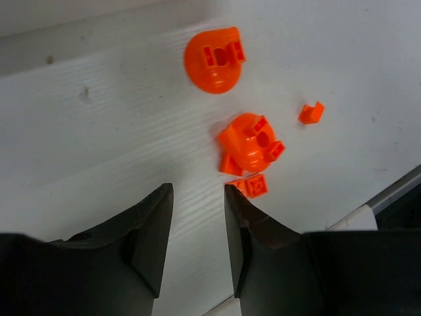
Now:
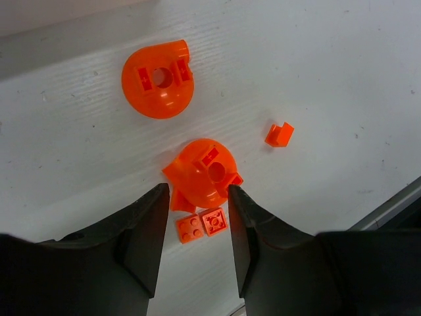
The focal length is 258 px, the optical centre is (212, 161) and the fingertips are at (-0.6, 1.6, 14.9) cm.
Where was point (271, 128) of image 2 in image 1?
[303, 108]
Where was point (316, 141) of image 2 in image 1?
[341, 121]
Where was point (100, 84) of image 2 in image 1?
[166, 60]
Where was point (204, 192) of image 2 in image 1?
[251, 157]
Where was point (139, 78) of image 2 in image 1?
[204, 54]
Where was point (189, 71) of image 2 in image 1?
[242, 52]
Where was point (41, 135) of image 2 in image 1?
[118, 102]
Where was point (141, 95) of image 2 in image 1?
[202, 71]
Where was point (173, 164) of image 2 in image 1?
[225, 132]
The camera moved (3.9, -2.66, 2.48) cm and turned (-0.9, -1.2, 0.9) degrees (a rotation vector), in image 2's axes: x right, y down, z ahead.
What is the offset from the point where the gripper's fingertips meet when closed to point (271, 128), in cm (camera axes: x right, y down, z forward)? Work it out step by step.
In image 1: (303, 108)
Lens distortion: small
With the camera's turn undone = (303, 108) rotated by (0.9, 1.2, -0.9) degrees = (309, 102)
Disparity in x = 309 - 271 = 38 px
Pixels from centre = 309 - 212 = 97 px
Depth = (focal length * move right - pixels from centre * move ahead) / disparity = (258 * 3.9 - 97 * 2.48) / 38 = (1006.2 - 240.56) / 38 = 765.64 / 38 = 20.1 cm
Right of the camera = (x - centre x) * depth / focal length = (271 - 212) * 20.1 / 258 = 4.6 cm
Down from the camera = (y - centre y) * depth / focal length = (128 - 161) * 20.1 / 258 = -2.6 cm
Offset = (right, down, depth) - fingertips = (4.6, -2.6, 20.1) - (-0.6, 1.6, 14.9) = (5.2, -4.2, 5.2) cm
Would closing now pinch that exact spot? no
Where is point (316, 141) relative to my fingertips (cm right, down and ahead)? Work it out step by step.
In image 1: (341, 121)
Lens distortion: small
With the camera's turn undone = (341, 121) rotated by (0.9, 1.2, -0.9) degrees = (347, 114)
Disparity in x = 347 - 316 = 31 px
Pixels from centre = 347 - 212 = 135 px
Depth = (focal length * move right - pixels from centre * move ahead) / disparity = (258 * 3.9 - 135 * 2.48) / 31 = (1006.2 - 334.8) / 31 = 671.4 / 31 = 21.7 cm
Right of the camera = (x - centre x) * depth / focal length = (316 - 212) * 21.7 / 258 = 8.7 cm
Down from the camera = (y - centre y) * depth / focal length = (141 - 161) * 21.7 / 258 = -1.7 cm
Offset = (right, down, depth) - fingertips = (8.7, -1.7, 21.7) - (-0.6, 1.6, 14.9) = (9.3, -3.3, 6.8) cm
Would closing now pinch that exact spot? no
